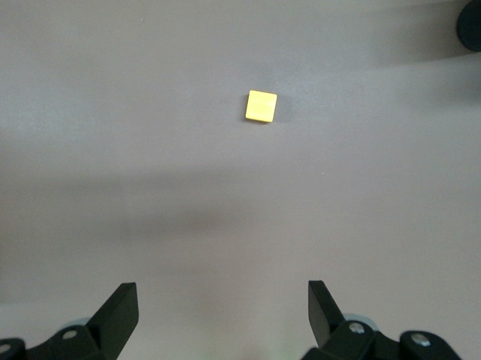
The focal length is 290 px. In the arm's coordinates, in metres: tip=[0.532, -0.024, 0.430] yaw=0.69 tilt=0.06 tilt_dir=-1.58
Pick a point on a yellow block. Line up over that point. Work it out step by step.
Yellow block: at (261, 103)
Going straight down, the gripper lands at: (243, 176)
Gap right in the picture ≈ 0.034 m
Gap up in the picture ≈ 0.139 m
Picture right, in the arm's axes = (cos(yaw), sin(yaw)) = (cos(0.69), sin(0.69)) = (0.771, 0.637)
Picture up, in the arm's axes = (-sin(yaw), cos(yaw)) = (-0.637, 0.771)
Move = gap right × picture right + gap up × picture up = 0.034 × (0.771, 0.637) + 0.139 × (-0.637, 0.771) = (-0.062, 0.129) m
Target = tip + move = (0.532, -0.024) + (-0.062, 0.129) = (0.470, 0.105) m
Distance to move = √((-0.062)² + 0.129²) = 0.143 m
Lined up before the move (within 0.02 m)? 0.143 ≥ 0.02, so no
